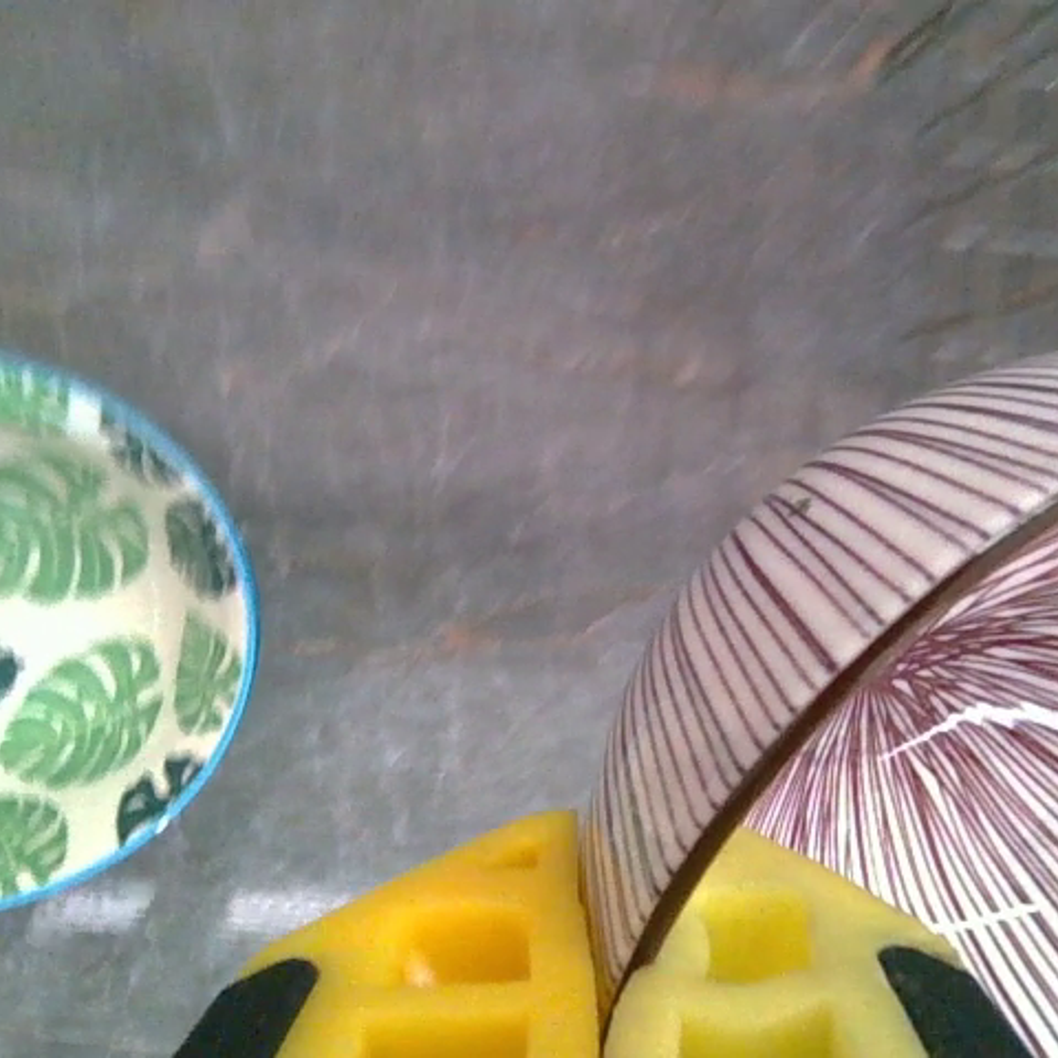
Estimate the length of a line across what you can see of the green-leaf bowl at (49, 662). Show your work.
Actual size ≈ 11.3 cm
Opposite edges: (88, 386), (88, 878)
Size in the image = 878 − 386 = 492 px
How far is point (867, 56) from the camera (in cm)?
32.7
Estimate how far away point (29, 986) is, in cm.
25.1
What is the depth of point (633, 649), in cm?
30.5
